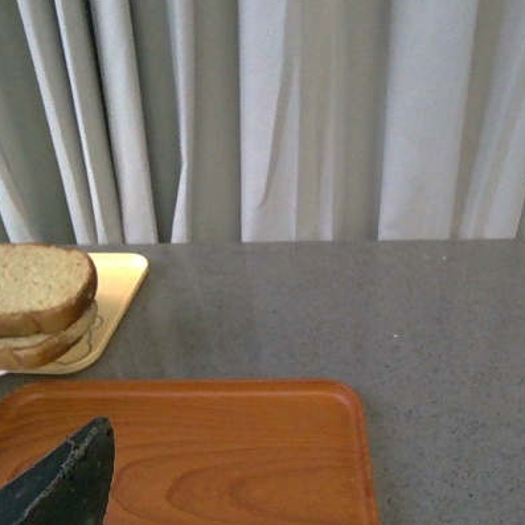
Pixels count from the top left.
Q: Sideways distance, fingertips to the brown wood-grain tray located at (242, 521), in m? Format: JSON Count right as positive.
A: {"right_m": -0.039}
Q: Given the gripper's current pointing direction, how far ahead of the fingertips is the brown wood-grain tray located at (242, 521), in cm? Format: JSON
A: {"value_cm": 16.0}
